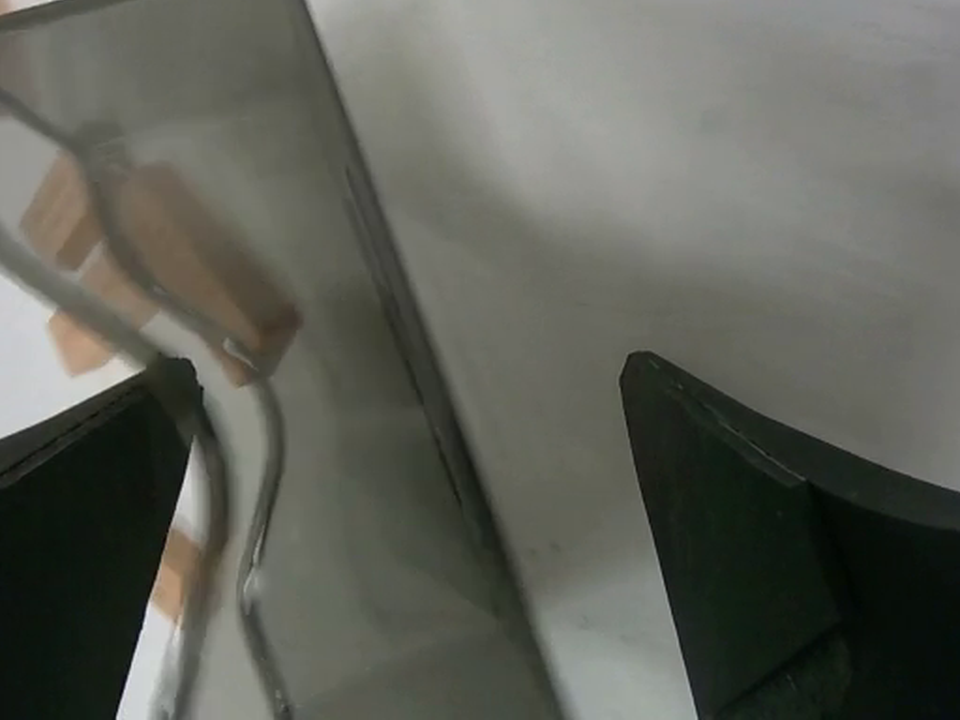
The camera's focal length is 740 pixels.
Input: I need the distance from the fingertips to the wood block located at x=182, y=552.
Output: 16.0 centimeters
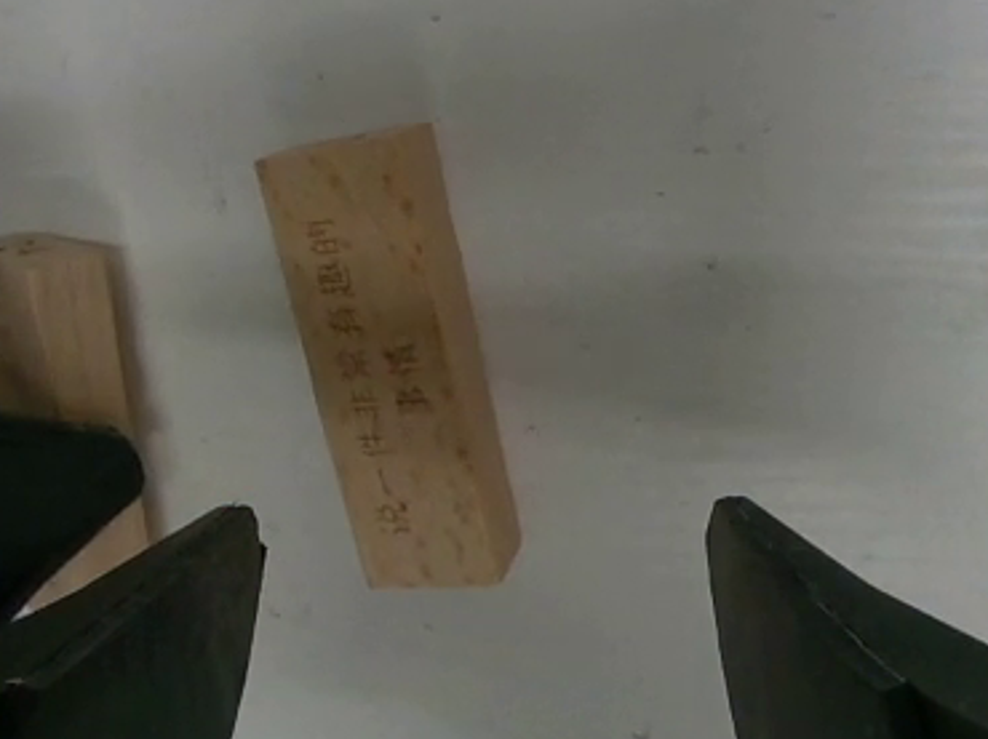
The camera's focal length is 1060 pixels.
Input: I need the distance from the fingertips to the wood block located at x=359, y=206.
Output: 5.0 centimeters
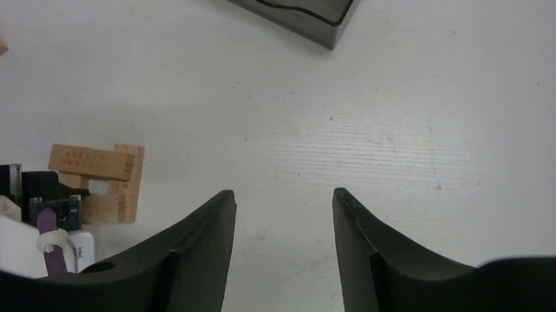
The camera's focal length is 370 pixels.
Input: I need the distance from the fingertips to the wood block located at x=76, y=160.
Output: 27.5 centimeters
